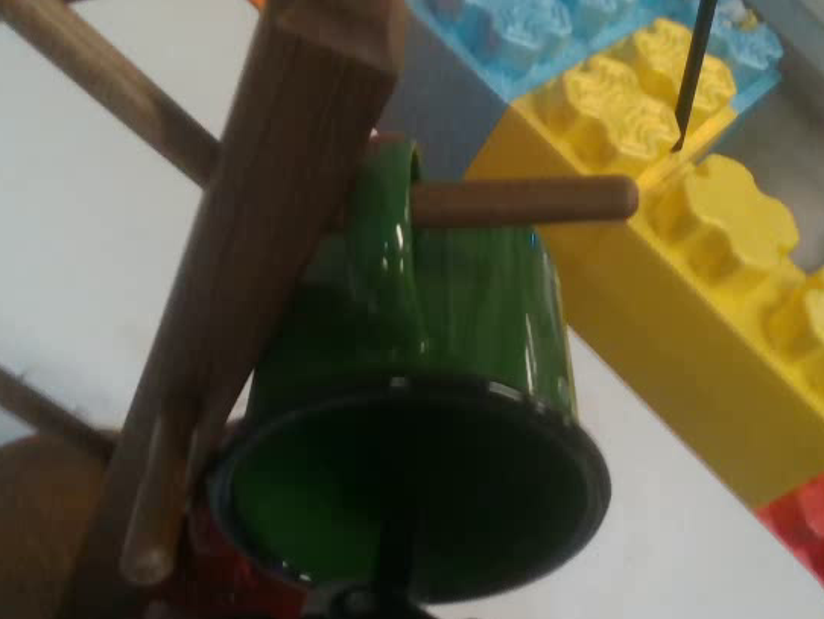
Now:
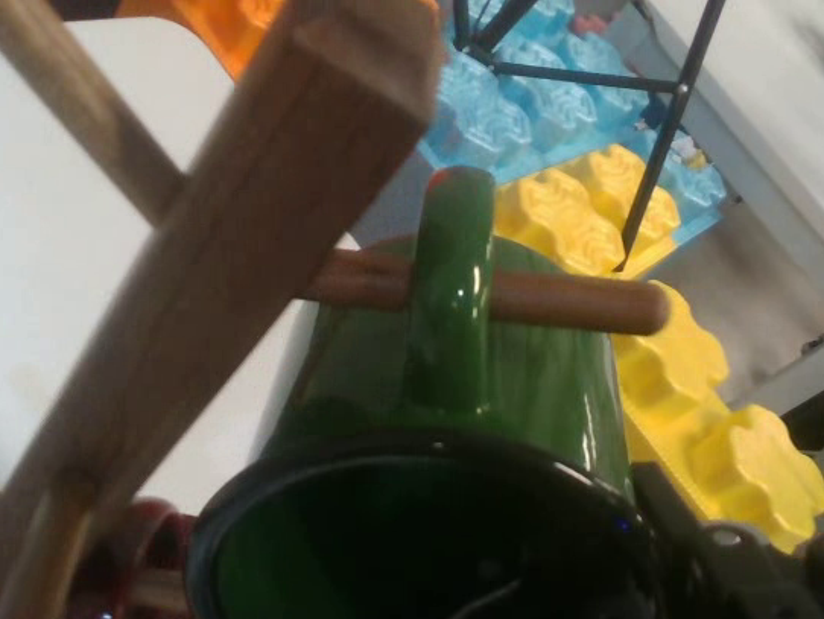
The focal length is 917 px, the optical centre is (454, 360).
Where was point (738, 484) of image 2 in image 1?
[817, 347]
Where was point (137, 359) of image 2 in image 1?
[208, 298]
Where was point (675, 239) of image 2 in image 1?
[734, 108]
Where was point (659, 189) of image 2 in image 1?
[709, 58]
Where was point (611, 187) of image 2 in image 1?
[660, 65]
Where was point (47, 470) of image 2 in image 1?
[156, 399]
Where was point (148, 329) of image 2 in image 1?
[211, 272]
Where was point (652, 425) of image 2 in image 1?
[726, 300]
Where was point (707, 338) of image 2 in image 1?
[774, 205]
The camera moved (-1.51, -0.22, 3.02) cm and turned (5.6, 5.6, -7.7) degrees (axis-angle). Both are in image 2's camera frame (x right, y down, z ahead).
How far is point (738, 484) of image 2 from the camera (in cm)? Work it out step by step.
Same point in image 1: (817, 347)
Lens distortion: small
With the camera's turn undone = (817, 347) rotated by (-5.6, -5.6, 7.7) degrees = (711, 477)
Parallax in x = 711 − 738 = -27 px
Pixels from centre = 711 − 454 = 257 px
Depth = (focal length × move right − pixels from centre × move ahead) ÷ parallax = (917 × (-1.51) − 257 × 3.02) ÷ (-27) = (-1384.67 − 776.14) ÷ (-27) = -2160.81 ÷ (-27) = 80.0 cm
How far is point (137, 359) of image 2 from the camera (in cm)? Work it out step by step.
Same point in image 1: (208, 298)
Lens distortion: small
With the camera's turn undone = (208, 298) rotated by (-5.6, -5.6, 7.7) degrees = (115, 348)
Parallax in x = 115 − 137 = -22 px
Pixels from centre = 115 − 454 = -339 px
Depth = (focal length × move right − pixels from centre × move ahead) ÷ parallax = (917 × (-1.51) − (-339) × 3.02) ÷ (-22) = (-1384.67 − (-1023.78)) ÷ (-22) = -360.89 ÷ (-22) = 16.4 cm
